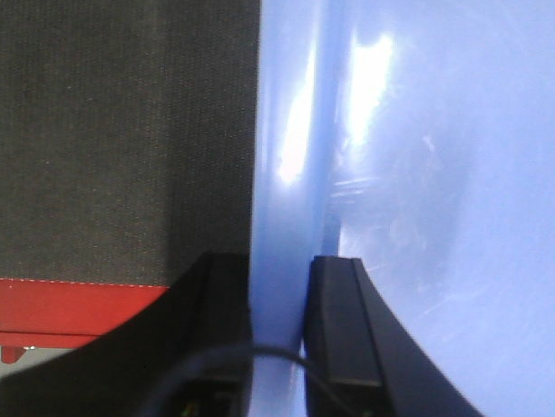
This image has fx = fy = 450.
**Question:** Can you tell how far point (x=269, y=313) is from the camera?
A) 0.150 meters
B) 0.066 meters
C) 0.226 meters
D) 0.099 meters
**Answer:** D

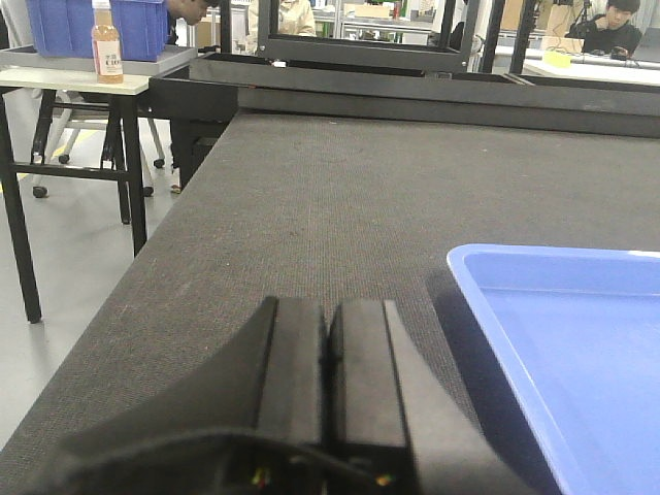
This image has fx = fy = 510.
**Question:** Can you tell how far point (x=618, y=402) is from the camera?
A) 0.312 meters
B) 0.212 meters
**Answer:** A

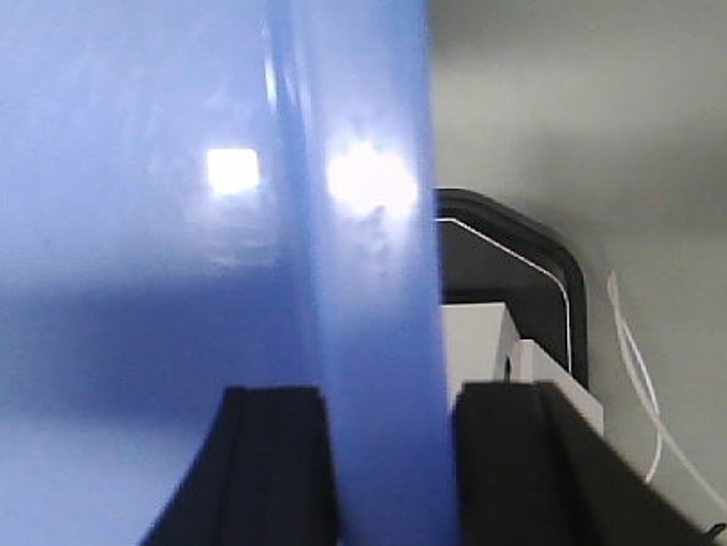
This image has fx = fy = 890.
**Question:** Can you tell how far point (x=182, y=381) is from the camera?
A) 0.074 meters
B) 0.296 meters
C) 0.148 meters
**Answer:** C

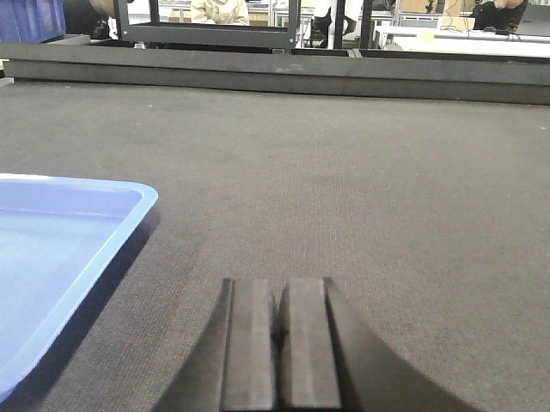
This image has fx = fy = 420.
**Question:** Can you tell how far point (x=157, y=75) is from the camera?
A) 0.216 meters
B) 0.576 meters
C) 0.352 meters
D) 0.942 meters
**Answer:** D

